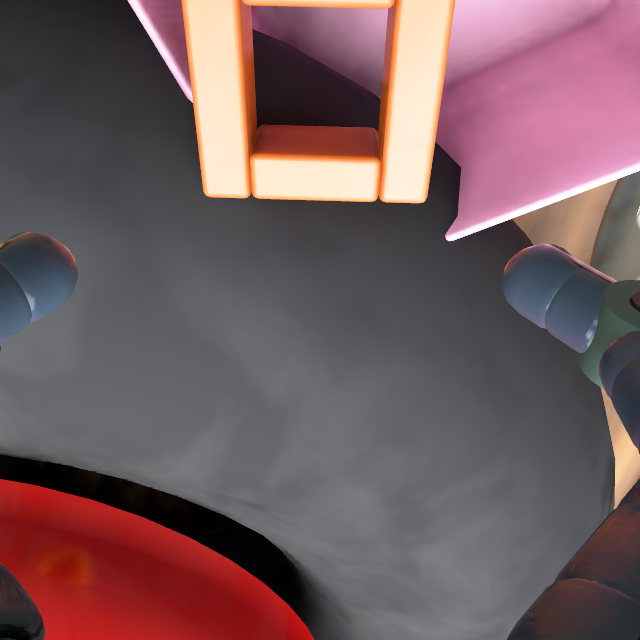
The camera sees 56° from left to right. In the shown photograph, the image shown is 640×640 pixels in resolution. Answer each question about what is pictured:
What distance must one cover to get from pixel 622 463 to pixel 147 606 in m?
0.396

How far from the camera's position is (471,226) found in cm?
19.0

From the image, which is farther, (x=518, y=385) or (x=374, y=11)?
(x=374, y=11)

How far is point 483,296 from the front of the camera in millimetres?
197

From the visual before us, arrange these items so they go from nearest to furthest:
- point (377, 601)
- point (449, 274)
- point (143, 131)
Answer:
1. point (143, 131)
2. point (449, 274)
3. point (377, 601)

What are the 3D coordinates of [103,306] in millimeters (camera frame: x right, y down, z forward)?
(-57, -4, 160)

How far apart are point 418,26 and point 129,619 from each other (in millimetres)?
185

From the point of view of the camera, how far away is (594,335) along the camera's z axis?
76 millimetres

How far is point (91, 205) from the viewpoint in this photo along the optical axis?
155 mm

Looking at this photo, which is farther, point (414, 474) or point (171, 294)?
point (414, 474)

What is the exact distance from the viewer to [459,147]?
0.759 feet

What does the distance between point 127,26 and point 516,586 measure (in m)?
0.245

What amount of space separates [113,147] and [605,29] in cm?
20.9

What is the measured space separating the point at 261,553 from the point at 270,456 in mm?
254

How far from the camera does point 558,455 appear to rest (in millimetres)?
223

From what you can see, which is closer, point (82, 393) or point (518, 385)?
point (82, 393)

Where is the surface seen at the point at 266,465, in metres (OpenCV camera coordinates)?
(-0.017, 0.046, 0.190)

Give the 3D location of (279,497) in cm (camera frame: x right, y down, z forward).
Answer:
(-1.3, 5.9, 20.0)

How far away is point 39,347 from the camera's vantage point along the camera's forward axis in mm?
162

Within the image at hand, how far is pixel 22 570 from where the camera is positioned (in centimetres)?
18.0

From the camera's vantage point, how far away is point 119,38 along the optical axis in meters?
0.169

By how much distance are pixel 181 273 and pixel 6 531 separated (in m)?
0.103

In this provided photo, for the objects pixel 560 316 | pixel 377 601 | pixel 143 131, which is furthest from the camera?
pixel 377 601
